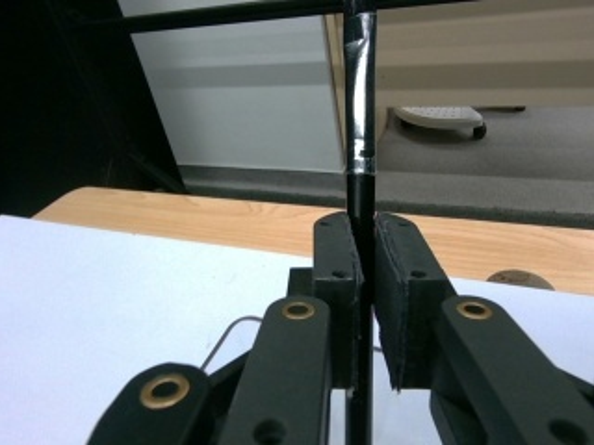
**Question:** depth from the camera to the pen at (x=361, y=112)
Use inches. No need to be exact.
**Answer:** 4

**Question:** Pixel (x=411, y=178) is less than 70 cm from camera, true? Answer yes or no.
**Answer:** no

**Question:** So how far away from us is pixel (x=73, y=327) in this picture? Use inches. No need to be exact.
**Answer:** 12

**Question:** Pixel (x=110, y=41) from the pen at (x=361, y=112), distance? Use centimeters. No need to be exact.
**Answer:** 141

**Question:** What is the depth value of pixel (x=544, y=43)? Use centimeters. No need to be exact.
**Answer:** 103

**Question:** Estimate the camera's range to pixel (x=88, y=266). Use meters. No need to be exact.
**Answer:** 0.38

